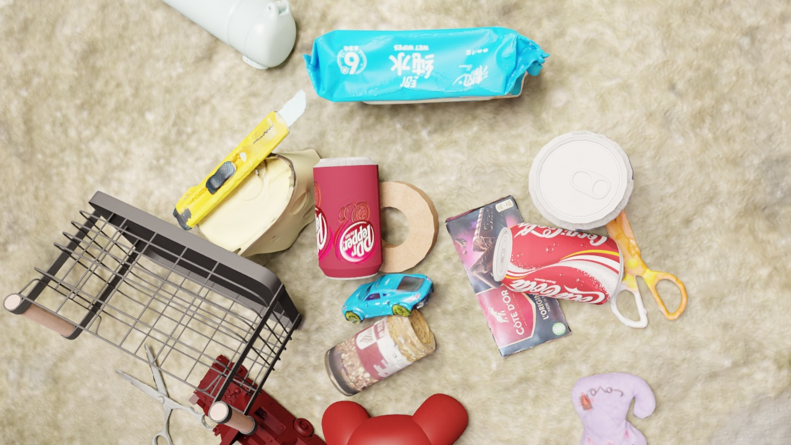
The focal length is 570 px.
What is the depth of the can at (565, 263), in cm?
52.4
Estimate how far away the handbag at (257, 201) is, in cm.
57.3
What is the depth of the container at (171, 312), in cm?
56.6
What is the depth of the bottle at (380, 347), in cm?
59.3
